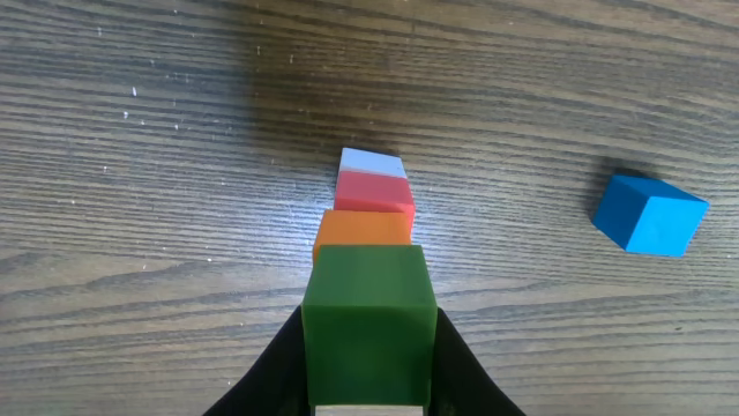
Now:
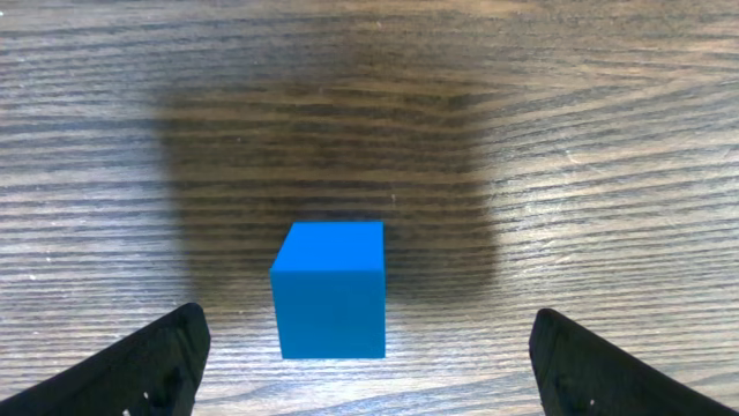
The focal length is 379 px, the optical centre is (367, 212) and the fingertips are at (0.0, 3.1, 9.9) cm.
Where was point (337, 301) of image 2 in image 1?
[672, 220]
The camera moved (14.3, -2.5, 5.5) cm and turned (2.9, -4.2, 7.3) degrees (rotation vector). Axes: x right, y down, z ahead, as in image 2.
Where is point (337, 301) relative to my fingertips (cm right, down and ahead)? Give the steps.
Same point in image 1: (672, 220)
Lens distortion: small
With the camera's turn undone = (672, 220) rotated by (-2.9, 4.2, -7.3) degrees = (720, 197)
Shift in x = 720 − 337 = 383 px
Pixels from centre = 720 − 367 = 353 px
Depth = (focal length × move right − pixels from centre × move ahead) ÷ shift = (379 × 14.3 − 353 × 5.5) ÷ 383 = (5419.7 − 1941.5) ÷ 383 = 3478.2 ÷ 383 = 9.1 cm
Right of the camera = (x − centre x) × depth ÷ focal length = (337 − 367) × 9.1 ÷ 379 = -0.7 cm
Down from the camera = (y − centre y) × depth ÷ focal length = (301 − 212) × 9.1 ÷ 379 = 2.1 cm
Offset = (right, down, depth) − fingertips = (-0.7, 2.1, 9.1) − (0.0, 3.1, 9.9) = (-0.7, -1.0, -0.8) cm
Between the fingers? maybe
